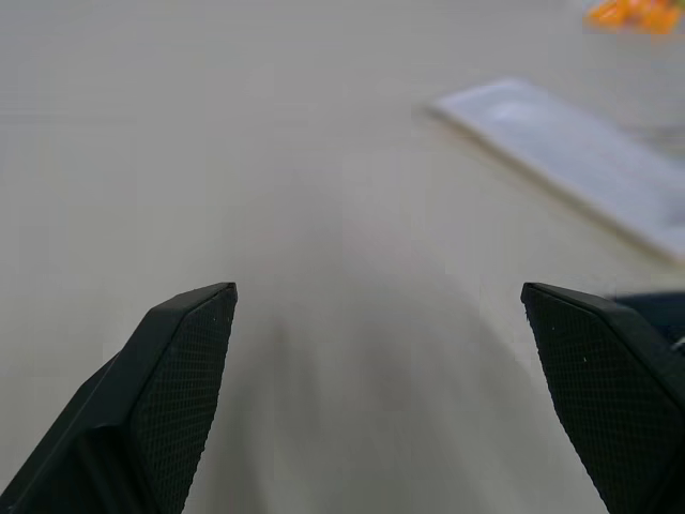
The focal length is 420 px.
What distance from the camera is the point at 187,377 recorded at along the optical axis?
2.85 inches

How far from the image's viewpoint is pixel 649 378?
6.1 cm

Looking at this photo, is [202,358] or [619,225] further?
[619,225]

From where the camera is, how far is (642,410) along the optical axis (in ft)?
0.204

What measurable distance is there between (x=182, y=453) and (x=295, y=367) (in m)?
0.061

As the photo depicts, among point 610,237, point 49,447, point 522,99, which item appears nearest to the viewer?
point 49,447

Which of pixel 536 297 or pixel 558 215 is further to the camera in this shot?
pixel 558 215

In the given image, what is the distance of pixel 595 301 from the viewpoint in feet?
0.269

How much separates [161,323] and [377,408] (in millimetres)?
73

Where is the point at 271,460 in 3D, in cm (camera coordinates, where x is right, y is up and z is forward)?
(-1.8, -5.1, 10.7)

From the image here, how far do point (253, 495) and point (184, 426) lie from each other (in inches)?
1.55

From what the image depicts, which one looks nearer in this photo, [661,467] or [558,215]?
[661,467]

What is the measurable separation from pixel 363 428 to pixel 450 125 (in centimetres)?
18.8

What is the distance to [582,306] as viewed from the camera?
8.0cm

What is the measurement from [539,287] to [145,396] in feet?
0.270

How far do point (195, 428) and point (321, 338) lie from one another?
0.065 m

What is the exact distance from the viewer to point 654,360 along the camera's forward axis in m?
0.064

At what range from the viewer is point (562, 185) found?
0.714 ft

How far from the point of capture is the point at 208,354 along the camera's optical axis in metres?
0.084

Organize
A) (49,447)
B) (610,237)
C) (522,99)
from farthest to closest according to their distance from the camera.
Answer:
(522,99)
(610,237)
(49,447)

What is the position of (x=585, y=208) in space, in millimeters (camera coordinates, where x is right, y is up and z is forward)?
(120, 25, 208)

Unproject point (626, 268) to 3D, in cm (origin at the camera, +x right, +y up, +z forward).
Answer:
(12.4, -0.4, 18.3)

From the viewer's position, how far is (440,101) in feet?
0.861
